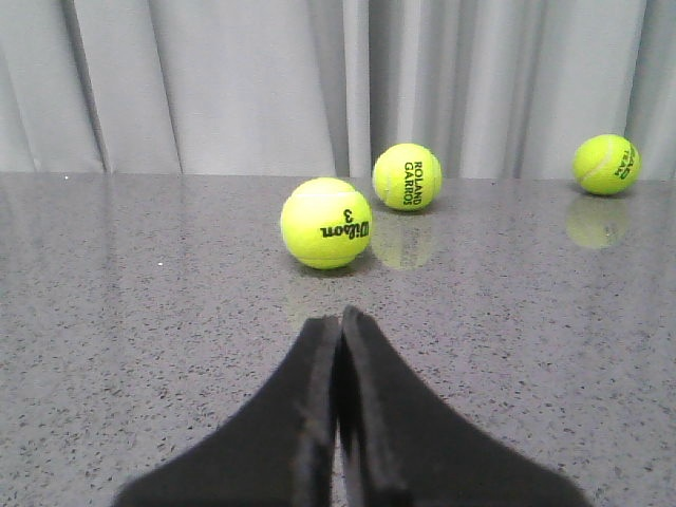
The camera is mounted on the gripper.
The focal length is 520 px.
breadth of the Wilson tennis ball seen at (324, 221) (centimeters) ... 7
